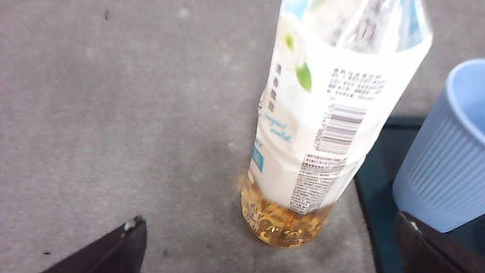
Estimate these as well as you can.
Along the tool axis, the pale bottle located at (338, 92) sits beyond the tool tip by 4.3 cm.
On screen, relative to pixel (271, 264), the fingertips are higher.
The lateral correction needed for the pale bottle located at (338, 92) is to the right.
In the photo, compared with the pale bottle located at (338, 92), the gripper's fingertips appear lower.
